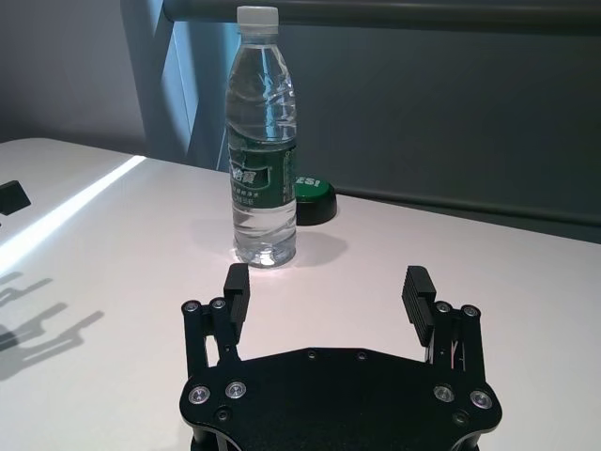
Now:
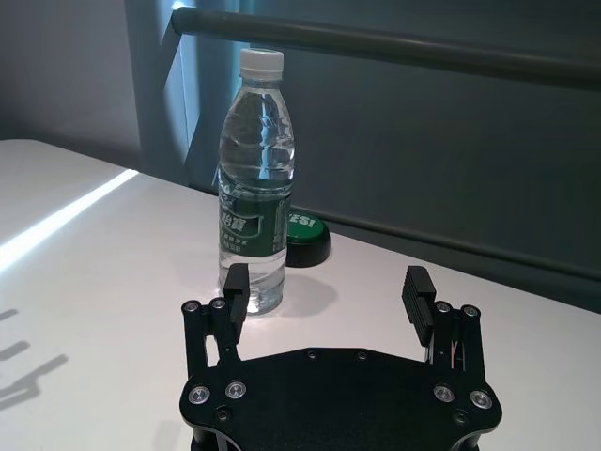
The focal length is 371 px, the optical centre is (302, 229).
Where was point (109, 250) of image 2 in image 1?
[127, 225]
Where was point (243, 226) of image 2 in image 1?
[254, 179]
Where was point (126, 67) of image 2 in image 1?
[124, 56]
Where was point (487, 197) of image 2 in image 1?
[488, 158]
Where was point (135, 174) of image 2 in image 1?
[143, 159]
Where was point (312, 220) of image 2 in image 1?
[317, 180]
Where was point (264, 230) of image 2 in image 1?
[273, 181]
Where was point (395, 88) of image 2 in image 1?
[388, 58]
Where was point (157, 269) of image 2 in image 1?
[174, 237]
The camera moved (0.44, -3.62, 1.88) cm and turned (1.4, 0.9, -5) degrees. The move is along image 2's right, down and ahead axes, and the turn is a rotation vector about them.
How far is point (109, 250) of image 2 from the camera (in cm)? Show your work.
In image 1: (127, 225)
Lens distortion: small
Without the rotation = (127, 225) rotated by (-1.4, -0.9, 5) degrees = (121, 218)
Shift in y = 218 - 250 = -32 px
Pixels from centre = 218 - 229 = -11 px
Depth = (focal length * move down - pixels from centre * move ahead) / shift = (371 * (-3.62) - (-11) * 1.88) / (-32) = (-1343.02 - (-20.68)) / (-32) = -1322.34 / (-32) = 41.3 cm
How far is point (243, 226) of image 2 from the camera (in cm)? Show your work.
In image 1: (254, 179)
Lens distortion: small
Without the rotation = (254, 179) rotated by (-1.4, -0.9, 5) degrees = (252, 184)
Shift in y = 184 - 226 = -42 px
Pixels from centre = 184 - 229 = -45 px
Depth = (focal length * move down - pixels from centre * move ahead) / shift = (371 * (-3.62) - (-45) * 1.88) / (-42) = (-1343.02 - (-84.6)) / (-42) = -1258.42 / (-42) = 30.0 cm
